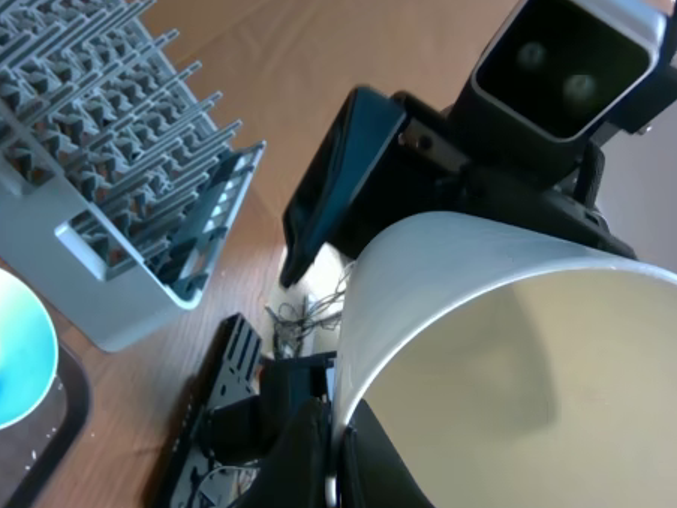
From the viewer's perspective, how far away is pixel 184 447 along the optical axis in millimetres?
487

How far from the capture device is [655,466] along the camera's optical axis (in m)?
0.112

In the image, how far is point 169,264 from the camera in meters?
0.556

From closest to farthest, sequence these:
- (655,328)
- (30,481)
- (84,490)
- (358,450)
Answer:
(358,450) < (655,328) < (30,481) < (84,490)

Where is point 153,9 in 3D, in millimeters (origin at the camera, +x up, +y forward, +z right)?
(416, 811, -315)

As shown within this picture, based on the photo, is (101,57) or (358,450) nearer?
(358,450)

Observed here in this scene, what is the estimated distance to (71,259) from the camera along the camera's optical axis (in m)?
0.410

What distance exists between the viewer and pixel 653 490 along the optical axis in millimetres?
111

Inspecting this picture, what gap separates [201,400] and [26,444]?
0.667ft

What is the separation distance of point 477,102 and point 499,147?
0.020 meters

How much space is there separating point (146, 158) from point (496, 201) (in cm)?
53.0

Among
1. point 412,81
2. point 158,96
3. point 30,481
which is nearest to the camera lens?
point 30,481

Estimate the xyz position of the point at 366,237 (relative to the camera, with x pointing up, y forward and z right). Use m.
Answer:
(0.007, 0.205, 0.011)

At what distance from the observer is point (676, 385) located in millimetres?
109

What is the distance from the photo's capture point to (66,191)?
37.7cm

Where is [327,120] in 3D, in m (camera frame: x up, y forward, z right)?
(0.245, 0.890, -0.021)

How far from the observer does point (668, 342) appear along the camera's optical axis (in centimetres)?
10.6

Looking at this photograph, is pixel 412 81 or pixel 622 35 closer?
pixel 622 35

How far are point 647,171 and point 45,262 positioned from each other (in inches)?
160.34

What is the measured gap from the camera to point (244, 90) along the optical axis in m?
0.871

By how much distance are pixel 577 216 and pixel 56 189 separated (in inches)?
14.53

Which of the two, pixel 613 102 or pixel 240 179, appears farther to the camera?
pixel 240 179

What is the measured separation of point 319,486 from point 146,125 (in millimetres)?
700
